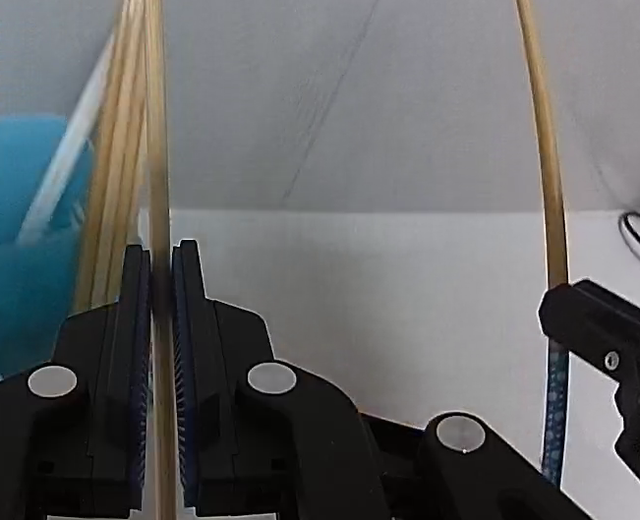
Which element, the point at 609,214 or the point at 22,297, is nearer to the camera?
the point at 22,297

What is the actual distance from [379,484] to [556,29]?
0.395m

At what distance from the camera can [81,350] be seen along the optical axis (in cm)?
8.9

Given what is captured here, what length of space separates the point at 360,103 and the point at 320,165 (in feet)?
0.203

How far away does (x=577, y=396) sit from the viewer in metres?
0.482

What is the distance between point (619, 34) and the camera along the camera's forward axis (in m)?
0.406

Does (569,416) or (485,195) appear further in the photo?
(485,195)

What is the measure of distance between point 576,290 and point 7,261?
226 mm

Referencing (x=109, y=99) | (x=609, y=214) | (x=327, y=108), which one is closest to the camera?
(x=109, y=99)

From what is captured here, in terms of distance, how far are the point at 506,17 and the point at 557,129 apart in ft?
0.500

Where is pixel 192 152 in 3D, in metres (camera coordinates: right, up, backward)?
(-0.084, 0.071, -0.389)

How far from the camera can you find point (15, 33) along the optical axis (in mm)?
273

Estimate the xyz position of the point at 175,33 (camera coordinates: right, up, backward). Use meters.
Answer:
(-0.076, 0.122, -0.304)

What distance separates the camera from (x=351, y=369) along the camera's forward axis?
42.1 cm

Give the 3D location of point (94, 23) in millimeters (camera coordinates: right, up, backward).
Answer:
(-116, 123, -283)

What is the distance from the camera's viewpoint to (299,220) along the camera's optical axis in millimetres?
476

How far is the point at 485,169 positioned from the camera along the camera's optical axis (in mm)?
498

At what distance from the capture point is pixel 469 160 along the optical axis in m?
0.481

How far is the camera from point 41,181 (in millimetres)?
289

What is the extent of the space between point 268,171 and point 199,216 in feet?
0.209

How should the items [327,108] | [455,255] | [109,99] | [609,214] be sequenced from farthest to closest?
[609,214], [455,255], [327,108], [109,99]

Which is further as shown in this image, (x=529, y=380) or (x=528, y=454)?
(x=529, y=380)

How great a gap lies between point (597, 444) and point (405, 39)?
364 millimetres
